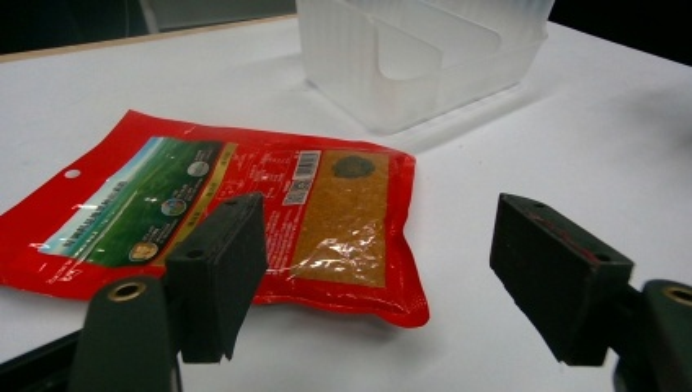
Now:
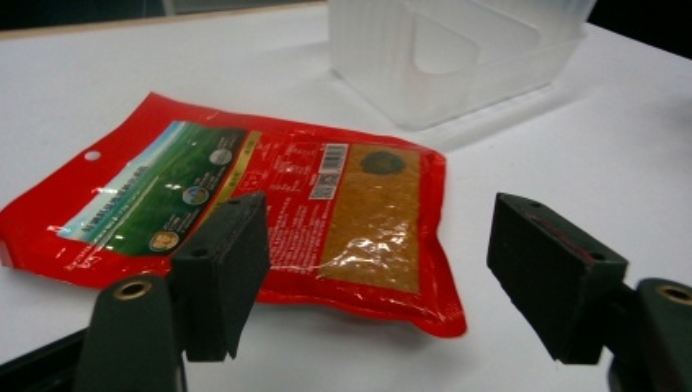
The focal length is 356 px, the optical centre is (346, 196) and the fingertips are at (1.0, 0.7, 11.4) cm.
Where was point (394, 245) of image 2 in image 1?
[361, 244]
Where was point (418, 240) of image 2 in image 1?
[385, 238]
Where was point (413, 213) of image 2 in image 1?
[381, 212]
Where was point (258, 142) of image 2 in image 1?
[234, 153]
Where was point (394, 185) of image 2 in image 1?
[363, 187]
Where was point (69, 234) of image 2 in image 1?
[50, 250]
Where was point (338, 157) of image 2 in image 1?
[311, 164]
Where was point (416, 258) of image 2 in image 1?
[383, 255]
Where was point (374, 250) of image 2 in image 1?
[343, 250]
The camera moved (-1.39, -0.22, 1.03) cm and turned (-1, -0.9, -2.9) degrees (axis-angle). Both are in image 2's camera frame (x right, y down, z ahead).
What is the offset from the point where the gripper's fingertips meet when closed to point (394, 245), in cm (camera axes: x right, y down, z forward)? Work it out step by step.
Same point in image 1: (361, 244)
Lens distortion: small
Without the rotation = (361, 244) rotated by (1, 0.9, 2.9) degrees = (364, 239)
Parallax in x = 364 - 394 = -30 px
Pixels from centre = 364 - 346 = 18 px
Depth = (focal length · move right - pixels from centre · move ahead) / parallax = (356 · (-1.39) - 18 · 1.03) / (-30) = (-494.84 - 18.54) / (-30) = -513.38 / (-30) = 17.1 cm
Right of the camera = (x - centre x) · depth / focal length = (394 - 346) · 17.1 / 356 = 2.3 cm
Down from the camera = (y - centre y) · depth / focal length = (245 - 196) · 17.1 / 356 = 2.4 cm
Offset = (right, down, depth) - fingertips = (2.3, 2.4, 17.1) - (1.0, 0.7, 11.4) = (1.3, 1.7, 5.7) cm
Between the fingers? no
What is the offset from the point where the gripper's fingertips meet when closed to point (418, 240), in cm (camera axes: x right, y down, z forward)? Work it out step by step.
Same point in image 1: (385, 238)
Lens distortion: small
Without the rotation = (385, 238) rotated by (1, 0.9, 2.9) degrees = (389, 234)
Parallax in x = 389 - 418 = -29 px
Pixels from centre = 389 - 346 = 43 px
Depth = (focal length · move right - pixels from centre · move ahead) / parallax = (356 · (-1.39) - 43 · 1.03) / (-29) = (-494.84 - 44.29) / (-29) = -539.13 / (-29) = 18.6 cm
Right of the camera = (x - centre x) · depth / focal length = (418 - 346) · 18.6 / 356 = 3.8 cm
Down from the camera = (y - centre y) · depth / focal length = (240 - 196) · 18.6 / 356 = 2.3 cm
Offset = (right, down, depth) - fingertips = (3.8, 2.3, 18.6) - (1.0, 0.7, 11.4) = (2.8, 1.6, 7.2) cm
Between the fingers? no
